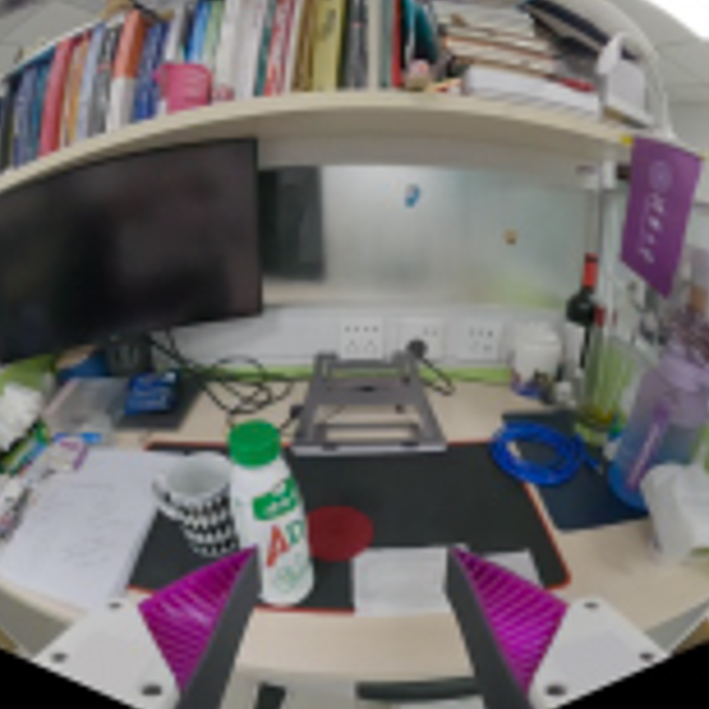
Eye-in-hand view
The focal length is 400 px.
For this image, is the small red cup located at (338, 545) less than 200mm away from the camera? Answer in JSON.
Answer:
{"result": false}
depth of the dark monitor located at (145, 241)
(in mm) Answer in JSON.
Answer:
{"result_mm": 561}
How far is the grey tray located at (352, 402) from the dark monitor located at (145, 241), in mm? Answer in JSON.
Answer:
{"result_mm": 421}
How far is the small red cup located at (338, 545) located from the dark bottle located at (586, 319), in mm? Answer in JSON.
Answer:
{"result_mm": 543}
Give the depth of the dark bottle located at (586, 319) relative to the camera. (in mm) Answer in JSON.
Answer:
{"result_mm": 607}
